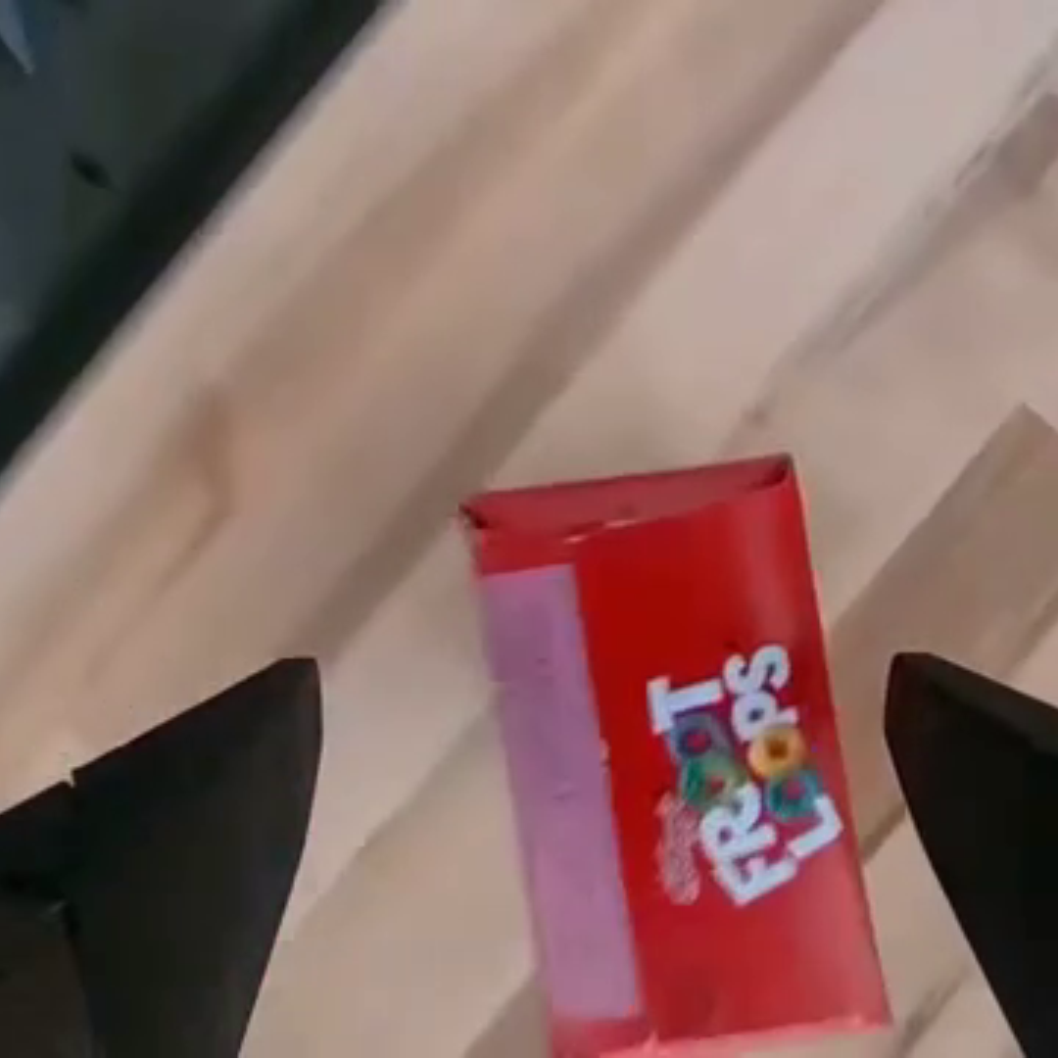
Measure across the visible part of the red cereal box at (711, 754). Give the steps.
Actual size ≈ 3.8 cm
Edge pixels: (511, 787), (836, 734)
Size in pixels = √((836 - 511)² + (787 - 734)²) = 329 px
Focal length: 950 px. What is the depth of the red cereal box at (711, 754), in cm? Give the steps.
Depth = focal length × actual size / size in pixels = 950 × 3.8 / 329 = 11.0 cm
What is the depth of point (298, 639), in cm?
23.8
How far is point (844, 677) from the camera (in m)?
0.23
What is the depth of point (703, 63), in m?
0.23
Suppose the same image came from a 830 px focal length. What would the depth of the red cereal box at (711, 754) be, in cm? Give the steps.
Depth = focal length × actual size / size in pixels = 830 × 3.8 / 329 = 9.6 cm
